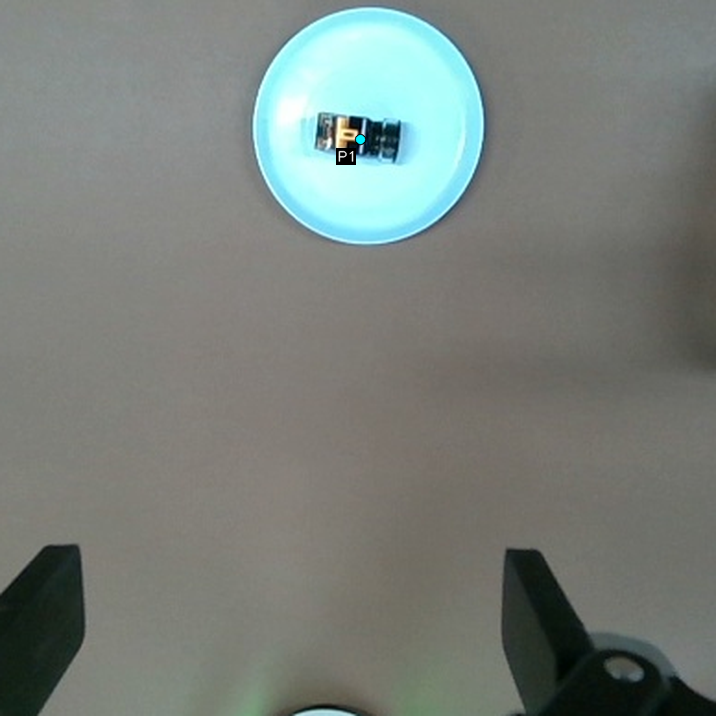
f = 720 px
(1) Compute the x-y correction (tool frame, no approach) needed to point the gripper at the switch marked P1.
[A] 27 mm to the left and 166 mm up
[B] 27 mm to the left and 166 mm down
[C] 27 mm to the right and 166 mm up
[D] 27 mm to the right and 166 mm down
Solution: [C]
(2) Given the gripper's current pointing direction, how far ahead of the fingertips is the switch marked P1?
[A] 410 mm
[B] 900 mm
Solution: [A]
